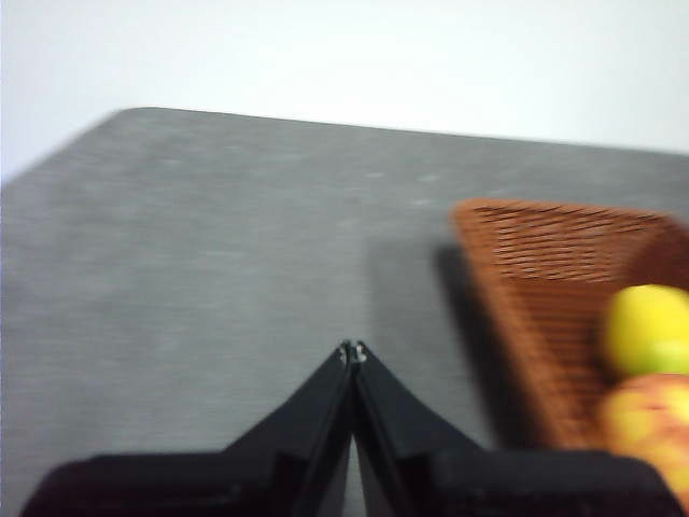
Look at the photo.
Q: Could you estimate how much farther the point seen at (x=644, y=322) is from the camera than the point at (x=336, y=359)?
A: approximately 16 centimetres
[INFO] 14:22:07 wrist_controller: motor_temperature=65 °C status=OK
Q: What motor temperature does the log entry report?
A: The log entry reports a motor temperature of 65 °C.
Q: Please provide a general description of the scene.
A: A brown woven basket rests on a grey surface at the right side of the view, holding a yellow item and a red-and-yellow item that resemble fruit. The rest of the surface is largely empty, with a plain white background behind it. Dark gripper fingers are visible at the bottom edge.
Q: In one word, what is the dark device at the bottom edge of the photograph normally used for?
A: Gripping
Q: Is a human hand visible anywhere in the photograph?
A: No, there is no human hand visible in the photograph.
